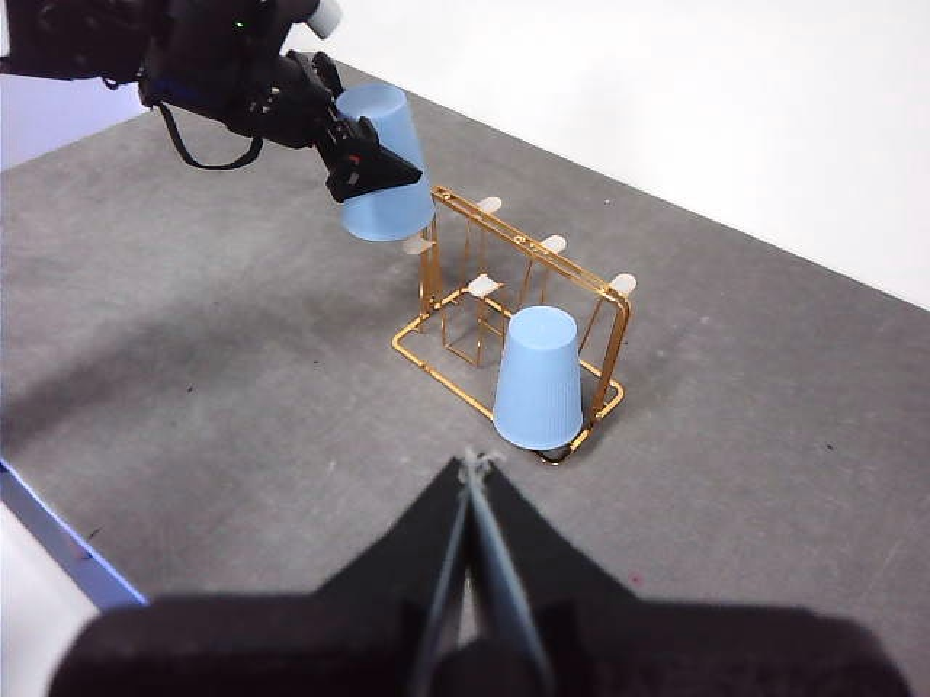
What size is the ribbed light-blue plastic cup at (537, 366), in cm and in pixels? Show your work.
Physical size ≈ 12.6 cm
Edges: (537, 307), (537, 449)
Size in the image = 449 - 307 = 142 px
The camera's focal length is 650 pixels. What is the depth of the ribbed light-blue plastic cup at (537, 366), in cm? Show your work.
Distance = focal length · physical size / size in the image = 650 · 12.6 / 142 = 57.7 cm
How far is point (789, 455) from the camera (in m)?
0.636
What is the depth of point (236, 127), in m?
0.442
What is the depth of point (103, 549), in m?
0.531
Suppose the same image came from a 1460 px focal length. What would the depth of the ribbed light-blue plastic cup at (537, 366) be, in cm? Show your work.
Distance = focal length · physical size / size in the image = 1460 · 12.6 / 142 = 129.5 cm
